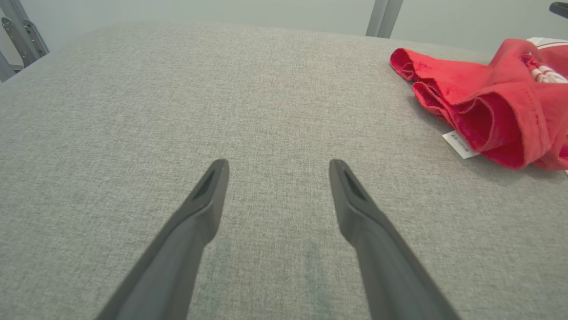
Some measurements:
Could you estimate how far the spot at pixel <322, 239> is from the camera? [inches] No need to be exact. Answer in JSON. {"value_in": 6}
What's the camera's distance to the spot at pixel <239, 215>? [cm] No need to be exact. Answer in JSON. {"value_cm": 15}
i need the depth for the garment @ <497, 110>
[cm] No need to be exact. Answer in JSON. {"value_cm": 16}
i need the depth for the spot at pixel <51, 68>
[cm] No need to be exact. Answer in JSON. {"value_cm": 25}
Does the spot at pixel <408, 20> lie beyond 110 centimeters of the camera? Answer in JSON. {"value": false}
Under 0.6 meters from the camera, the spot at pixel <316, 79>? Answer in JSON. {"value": true}
